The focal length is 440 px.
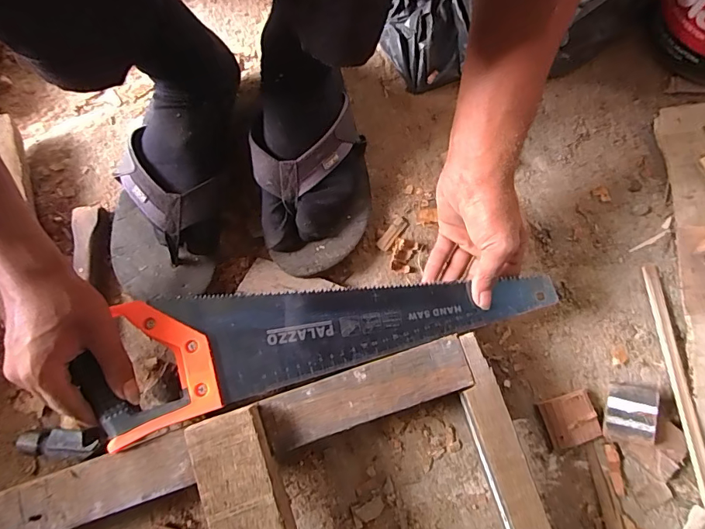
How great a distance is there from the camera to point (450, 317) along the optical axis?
39.6cm

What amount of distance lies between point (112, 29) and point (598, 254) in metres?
0.47

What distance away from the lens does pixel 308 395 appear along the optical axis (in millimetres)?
379

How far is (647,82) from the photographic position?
49.7 centimetres

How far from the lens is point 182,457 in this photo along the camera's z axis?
0.37m

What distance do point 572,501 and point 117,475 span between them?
40.8cm

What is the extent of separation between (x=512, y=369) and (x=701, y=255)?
0.22 meters

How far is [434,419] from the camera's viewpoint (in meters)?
0.43

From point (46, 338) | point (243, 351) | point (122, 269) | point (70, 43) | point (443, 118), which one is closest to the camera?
point (70, 43)

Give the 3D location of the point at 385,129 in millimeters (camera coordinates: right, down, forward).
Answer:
(36, -152, 494)

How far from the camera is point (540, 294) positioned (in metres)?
0.40

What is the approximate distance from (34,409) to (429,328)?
0.39 m

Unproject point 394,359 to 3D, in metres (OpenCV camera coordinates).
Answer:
(0.037, 0.083, 0.385)

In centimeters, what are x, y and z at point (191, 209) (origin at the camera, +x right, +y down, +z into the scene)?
(-15.4, -5.3, 42.2)

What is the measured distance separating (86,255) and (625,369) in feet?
1.82

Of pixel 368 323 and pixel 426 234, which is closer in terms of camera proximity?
pixel 368 323

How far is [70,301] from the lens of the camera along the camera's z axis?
346mm

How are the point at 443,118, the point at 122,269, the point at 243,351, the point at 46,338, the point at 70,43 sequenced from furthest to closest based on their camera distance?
1. the point at 443,118
2. the point at 122,269
3. the point at 243,351
4. the point at 46,338
5. the point at 70,43

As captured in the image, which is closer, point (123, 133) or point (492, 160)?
point (492, 160)

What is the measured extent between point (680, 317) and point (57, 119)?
28.82 inches

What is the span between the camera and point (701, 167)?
18.19 inches

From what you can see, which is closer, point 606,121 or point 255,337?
point 255,337

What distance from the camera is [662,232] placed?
1.524ft
